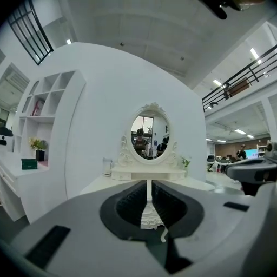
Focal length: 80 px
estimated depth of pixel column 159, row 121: 94.1 centimetres.
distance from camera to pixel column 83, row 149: 83.1 centimetres.
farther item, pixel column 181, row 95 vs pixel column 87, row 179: Pixel column 181, row 95.
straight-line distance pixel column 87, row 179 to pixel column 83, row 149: 33.5 centimetres.
